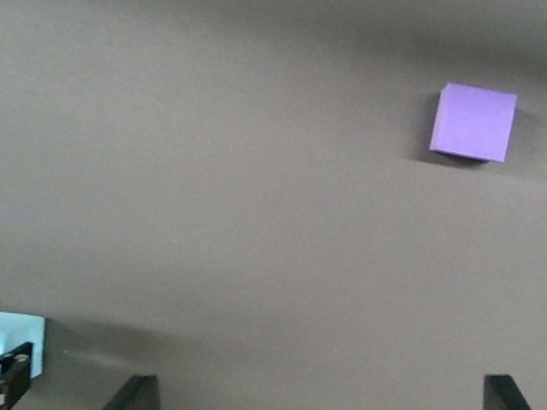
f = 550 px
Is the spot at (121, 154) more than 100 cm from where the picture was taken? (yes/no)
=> no
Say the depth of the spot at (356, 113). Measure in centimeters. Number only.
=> 54.4
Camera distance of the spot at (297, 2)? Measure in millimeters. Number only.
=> 547
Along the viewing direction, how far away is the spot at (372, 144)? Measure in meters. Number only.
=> 0.543
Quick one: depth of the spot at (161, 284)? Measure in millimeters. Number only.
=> 594
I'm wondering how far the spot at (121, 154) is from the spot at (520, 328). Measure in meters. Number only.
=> 0.444
